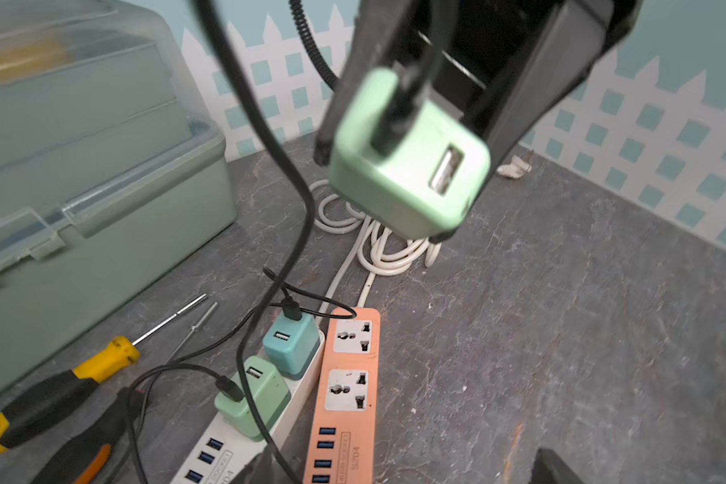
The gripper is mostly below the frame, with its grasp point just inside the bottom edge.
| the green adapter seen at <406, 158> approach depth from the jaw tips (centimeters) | 2.8 |
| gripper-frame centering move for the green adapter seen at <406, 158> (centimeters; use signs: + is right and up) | 0.2, 7.7 |
